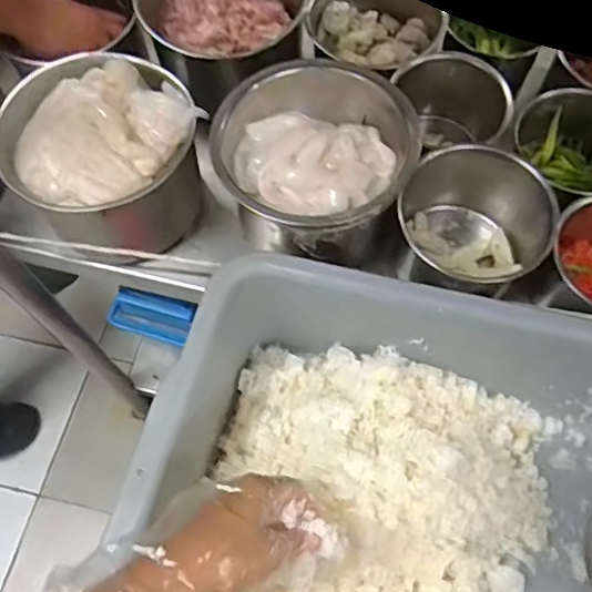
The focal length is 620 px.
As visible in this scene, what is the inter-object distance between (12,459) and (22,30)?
0.950 m

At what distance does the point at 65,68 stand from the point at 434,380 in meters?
0.451

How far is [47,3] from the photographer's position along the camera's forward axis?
611 mm

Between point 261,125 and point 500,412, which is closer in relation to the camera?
point 261,125

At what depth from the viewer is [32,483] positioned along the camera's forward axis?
49.42 inches

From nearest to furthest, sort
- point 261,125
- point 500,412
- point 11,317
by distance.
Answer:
point 261,125 → point 500,412 → point 11,317

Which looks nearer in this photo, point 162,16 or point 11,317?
point 162,16

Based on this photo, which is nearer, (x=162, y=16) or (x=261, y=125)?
(x=261, y=125)

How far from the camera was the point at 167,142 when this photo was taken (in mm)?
550

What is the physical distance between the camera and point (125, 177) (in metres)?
0.540

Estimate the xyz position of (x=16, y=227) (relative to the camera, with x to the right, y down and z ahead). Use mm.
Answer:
(-291, -71, 648)

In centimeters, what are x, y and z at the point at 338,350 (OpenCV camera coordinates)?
(4.2, 5.4, 61.5)

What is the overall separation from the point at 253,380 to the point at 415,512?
0.194 metres

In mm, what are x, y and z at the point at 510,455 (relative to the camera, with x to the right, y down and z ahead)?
(213, 158, 619)

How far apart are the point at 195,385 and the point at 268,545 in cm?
16.5

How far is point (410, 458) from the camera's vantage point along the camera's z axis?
0.543 metres

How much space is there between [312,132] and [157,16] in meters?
0.265

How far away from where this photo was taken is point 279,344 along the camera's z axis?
0.672 metres

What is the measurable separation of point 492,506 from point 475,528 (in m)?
0.029

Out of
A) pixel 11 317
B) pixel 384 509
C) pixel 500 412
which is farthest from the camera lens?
pixel 11 317

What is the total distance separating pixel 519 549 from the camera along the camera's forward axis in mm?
590

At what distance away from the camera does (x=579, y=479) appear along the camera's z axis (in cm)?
62.7

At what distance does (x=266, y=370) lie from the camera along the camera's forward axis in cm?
61.4
